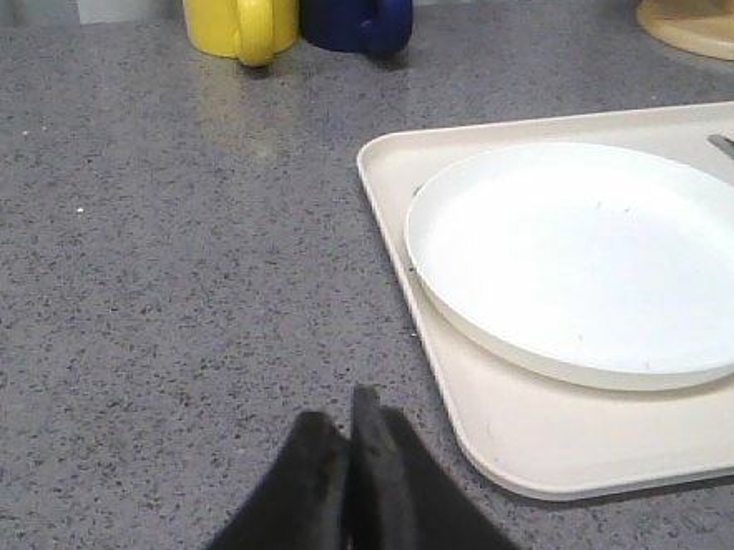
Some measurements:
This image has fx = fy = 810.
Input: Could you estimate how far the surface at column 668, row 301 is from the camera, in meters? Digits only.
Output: 0.383
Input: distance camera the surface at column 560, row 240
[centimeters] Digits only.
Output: 42.2
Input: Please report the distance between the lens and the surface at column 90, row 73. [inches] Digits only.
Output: 22.9
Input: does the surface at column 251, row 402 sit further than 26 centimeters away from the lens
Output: Yes.
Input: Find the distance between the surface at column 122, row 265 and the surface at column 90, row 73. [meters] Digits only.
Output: 0.236
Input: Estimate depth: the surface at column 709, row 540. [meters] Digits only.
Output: 0.288
